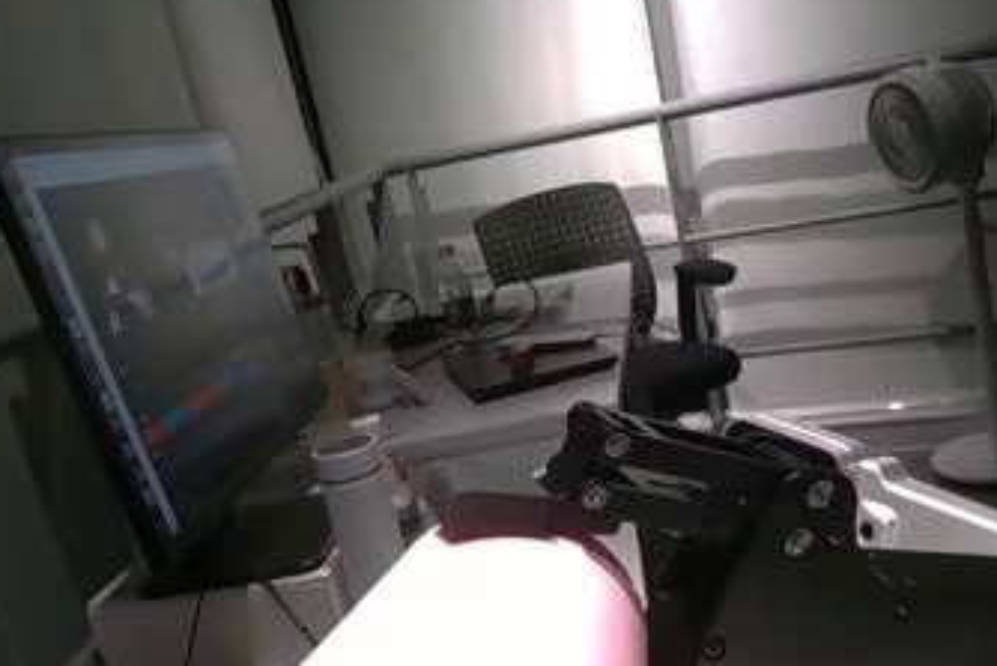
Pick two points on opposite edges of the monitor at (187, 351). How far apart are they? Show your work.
Real size ~ 35.2 cm
Edge pixels: (94, 138), (245, 482)
Size in the image = sqrt((245 - 94)**2 + (482 - 138)**2) = 376 px
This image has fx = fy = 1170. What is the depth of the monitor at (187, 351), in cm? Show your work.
Distance from the camera = focal length * real size / size in the image = 1170 * 35.2 / 376 = 109.5 cm
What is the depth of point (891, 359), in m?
3.140
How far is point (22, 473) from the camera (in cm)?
148.0
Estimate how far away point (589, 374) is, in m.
1.683
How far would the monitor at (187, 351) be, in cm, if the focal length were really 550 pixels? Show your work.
Distance from the camera = focal length * real size / size in the image = 550 * 35.2 / 376 = 51.5 cm
